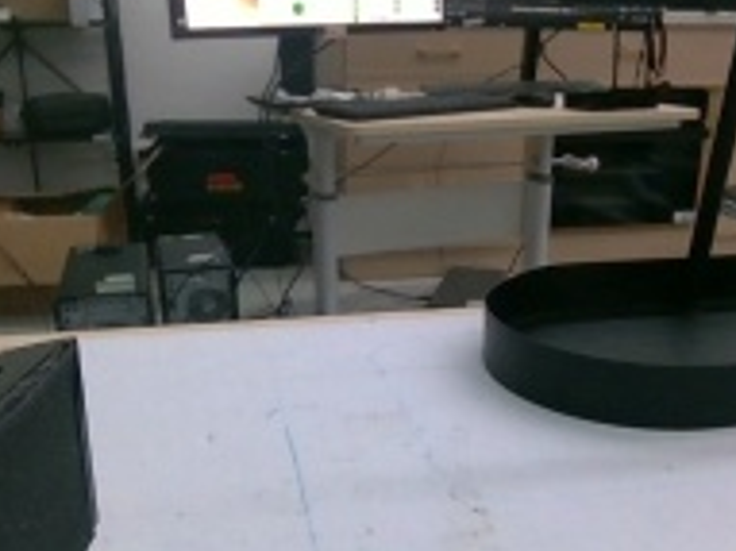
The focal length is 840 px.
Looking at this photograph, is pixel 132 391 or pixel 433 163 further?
pixel 433 163

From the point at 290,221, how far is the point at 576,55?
3.425 ft

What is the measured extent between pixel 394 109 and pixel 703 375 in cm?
132.2

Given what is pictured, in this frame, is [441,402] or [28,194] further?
[28,194]

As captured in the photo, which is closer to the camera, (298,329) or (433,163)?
(298,329)

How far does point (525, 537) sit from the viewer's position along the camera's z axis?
0.918 ft

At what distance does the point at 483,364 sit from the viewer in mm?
430

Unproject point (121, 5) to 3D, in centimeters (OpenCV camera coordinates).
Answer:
(-86.3, -93.8, 300.2)

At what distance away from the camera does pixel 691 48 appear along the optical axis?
2.74m

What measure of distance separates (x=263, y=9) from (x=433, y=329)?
1.38m

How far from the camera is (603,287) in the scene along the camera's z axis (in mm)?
497

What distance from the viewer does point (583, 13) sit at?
198.6 cm

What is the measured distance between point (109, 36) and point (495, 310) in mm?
2617

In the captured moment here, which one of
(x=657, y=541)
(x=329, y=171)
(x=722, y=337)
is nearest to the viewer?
(x=657, y=541)

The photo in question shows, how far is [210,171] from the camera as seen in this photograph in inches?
110.00

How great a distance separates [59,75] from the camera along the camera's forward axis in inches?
121.85

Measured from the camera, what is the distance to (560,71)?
2523mm

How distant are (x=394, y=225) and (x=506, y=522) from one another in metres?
1.79

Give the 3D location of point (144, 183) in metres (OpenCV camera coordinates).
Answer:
(-0.741, -0.302, 2.808)

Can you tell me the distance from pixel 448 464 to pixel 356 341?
14.5 cm

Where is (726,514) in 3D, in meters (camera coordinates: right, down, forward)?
(0.128, 0.086, 0.293)

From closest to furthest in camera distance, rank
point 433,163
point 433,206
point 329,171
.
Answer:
1. point 329,171
2. point 433,206
3. point 433,163

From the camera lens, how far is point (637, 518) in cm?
29.0
